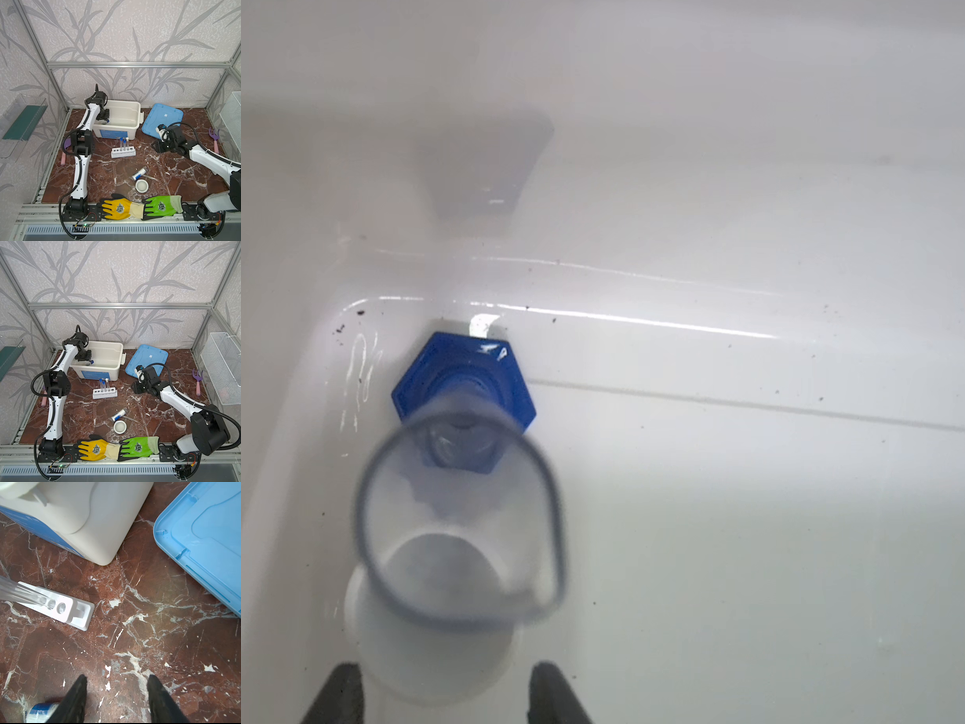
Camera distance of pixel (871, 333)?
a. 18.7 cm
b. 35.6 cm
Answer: a
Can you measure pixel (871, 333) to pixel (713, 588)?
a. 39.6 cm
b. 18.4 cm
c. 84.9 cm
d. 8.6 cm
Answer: d
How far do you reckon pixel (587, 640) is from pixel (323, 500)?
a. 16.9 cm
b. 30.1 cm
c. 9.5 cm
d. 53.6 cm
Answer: c
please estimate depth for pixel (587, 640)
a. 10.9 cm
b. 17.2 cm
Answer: b
